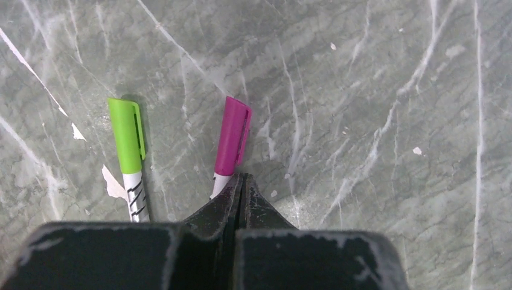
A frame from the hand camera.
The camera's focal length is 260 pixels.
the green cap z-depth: 13.7 cm.
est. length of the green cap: 4.0 cm.
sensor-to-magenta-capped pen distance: 13.6 cm.
